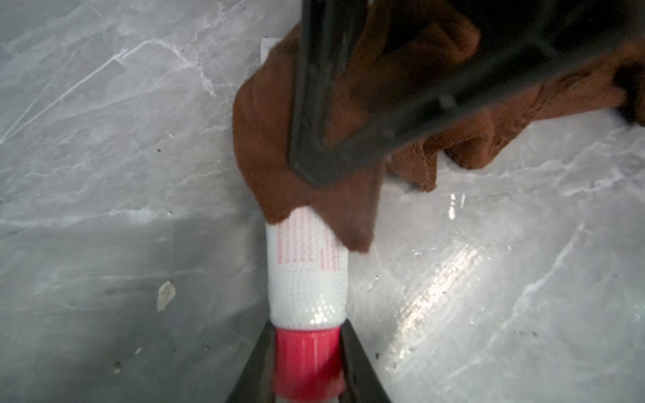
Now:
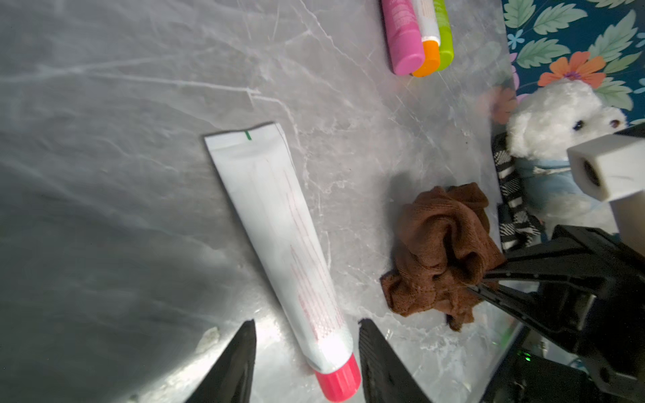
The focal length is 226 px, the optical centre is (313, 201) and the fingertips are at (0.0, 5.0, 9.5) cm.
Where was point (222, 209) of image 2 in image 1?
[132, 171]
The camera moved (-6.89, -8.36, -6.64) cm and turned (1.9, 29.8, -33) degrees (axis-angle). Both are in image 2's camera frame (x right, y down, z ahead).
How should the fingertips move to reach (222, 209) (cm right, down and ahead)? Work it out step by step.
In image 1: (132, 171)
Lens distortion: small
With the camera's turn undone = (132, 171) rotated by (-1.9, -29.8, 33) degrees = (-110, -77)
Disparity in x = -110 - 222 = -332 px
Pixels from centre = -110 - 313 = -423 px
Depth = (focal length * move right - pixels from centre * move ahead) / disparity = (226 * (-6.89) - (-423) * (-6.64)) / (-332) = (-1557.14 - 2808.72) / (-332) = -4365.86 / (-332) = 13.2 cm
Right of the camera = (x - centre x) * depth / focal length = (222 - 313) * 13.2 / 226 = -5.3 cm
Down from the camera = (y - centre y) * depth / focal length = (209 - 201) * 13.2 / 226 = 0.5 cm
From the fingertips = (right, down, depth) - fingertips = (-5.3, 0.5, 13.2) - (0.0, 5.0, 9.5) = (-5.3, -4.5, 3.7) cm
Between the fingers? no
